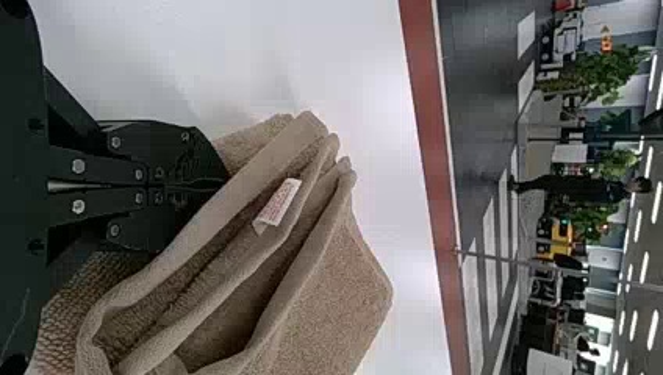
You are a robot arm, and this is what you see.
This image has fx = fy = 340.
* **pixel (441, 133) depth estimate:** 2635 mm
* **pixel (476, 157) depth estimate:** 3398 mm
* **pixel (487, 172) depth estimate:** 3764 mm
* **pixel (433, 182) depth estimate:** 2568 mm
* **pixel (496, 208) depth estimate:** 4217 mm
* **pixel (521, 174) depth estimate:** 5362 mm
